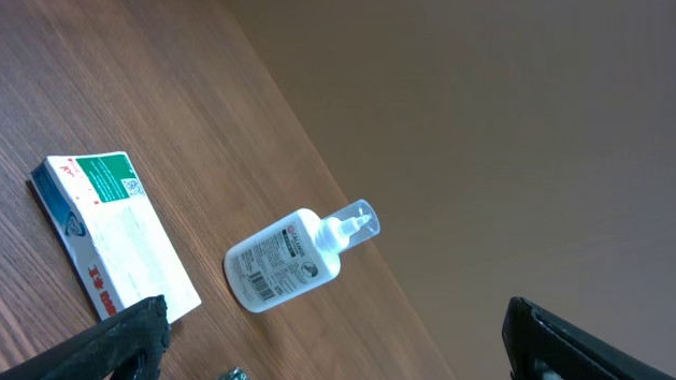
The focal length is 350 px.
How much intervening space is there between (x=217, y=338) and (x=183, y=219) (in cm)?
10.3

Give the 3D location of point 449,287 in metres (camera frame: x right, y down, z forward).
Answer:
(0.205, 0.179, 0.638)

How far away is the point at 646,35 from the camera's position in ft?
1.519

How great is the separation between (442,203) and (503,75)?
8.74 inches

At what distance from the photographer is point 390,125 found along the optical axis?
0.589 meters

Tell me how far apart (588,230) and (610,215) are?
0.038 meters

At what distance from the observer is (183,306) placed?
0.748 ft

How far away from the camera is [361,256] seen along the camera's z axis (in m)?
0.580

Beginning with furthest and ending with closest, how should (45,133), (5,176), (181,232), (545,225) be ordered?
(545,225)
(181,232)
(45,133)
(5,176)

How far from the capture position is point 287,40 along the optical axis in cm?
59.9

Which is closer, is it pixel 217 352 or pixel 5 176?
pixel 5 176

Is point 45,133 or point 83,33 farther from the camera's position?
point 83,33

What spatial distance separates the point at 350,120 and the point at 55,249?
469 mm

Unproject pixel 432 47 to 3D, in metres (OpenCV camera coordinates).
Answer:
(0.147, -0.221, 0.540)

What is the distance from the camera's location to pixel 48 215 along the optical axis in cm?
20.9

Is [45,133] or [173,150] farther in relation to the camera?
[173,150]

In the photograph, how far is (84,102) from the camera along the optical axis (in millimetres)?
271

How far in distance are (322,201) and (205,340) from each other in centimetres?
31.9

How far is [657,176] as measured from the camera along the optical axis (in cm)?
50.2

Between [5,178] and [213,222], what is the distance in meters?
0.151

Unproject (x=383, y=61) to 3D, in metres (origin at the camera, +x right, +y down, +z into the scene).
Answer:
(0.073, -0.208, 0.566)

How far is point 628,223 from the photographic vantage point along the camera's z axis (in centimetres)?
52.9

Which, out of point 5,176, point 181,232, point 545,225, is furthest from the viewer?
point 545,225
